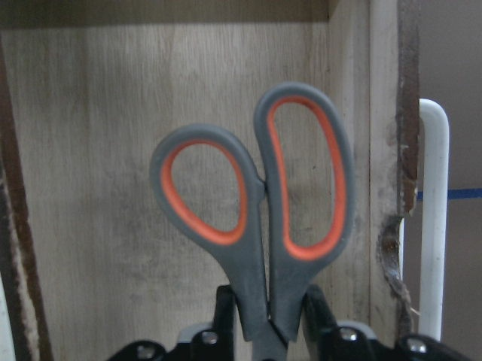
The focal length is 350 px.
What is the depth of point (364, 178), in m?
0.198
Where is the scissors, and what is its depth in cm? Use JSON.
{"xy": [269, 323], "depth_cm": 14.6}
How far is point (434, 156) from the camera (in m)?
0.209
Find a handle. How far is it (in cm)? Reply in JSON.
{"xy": [295, 263], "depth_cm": 14.1}
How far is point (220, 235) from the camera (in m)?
0.141
